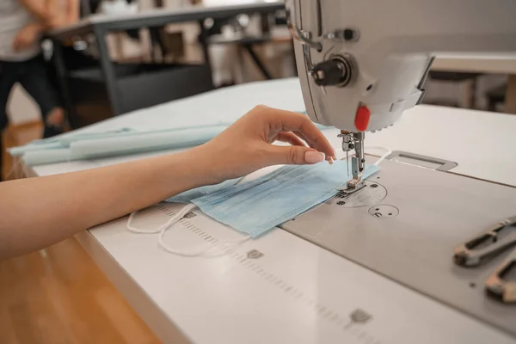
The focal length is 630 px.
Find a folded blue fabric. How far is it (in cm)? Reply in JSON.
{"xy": [114, 144], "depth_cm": 71.9}
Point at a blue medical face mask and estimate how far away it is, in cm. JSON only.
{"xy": [272, 197], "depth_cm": 57.8}
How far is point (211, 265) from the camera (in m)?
0.49
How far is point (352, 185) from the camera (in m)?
0.58
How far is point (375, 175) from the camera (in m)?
0.60
